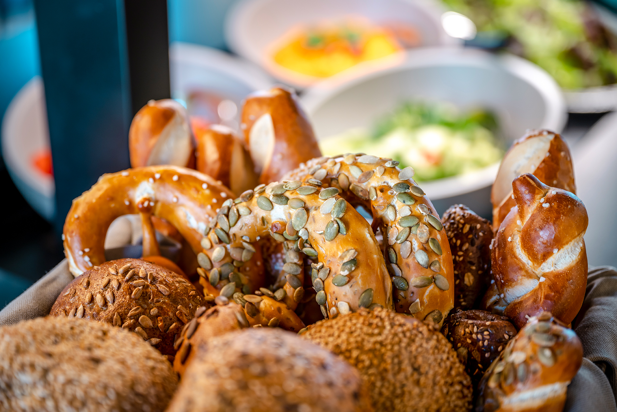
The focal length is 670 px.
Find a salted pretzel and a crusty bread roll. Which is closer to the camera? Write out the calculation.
Salted pretzel: at (145, 200), depth ≈ 36.8 cm
Crusty bread roll: at (132, 299), depth ≈ 31.4 cm
Comparison: 31.4 < 36.8
Closer to the camera: crusty bread roll
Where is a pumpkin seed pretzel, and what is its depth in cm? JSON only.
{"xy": [396, 226], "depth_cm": 32.3}
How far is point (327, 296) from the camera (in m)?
0.315
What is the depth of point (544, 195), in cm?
31.5
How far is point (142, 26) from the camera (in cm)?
44.6
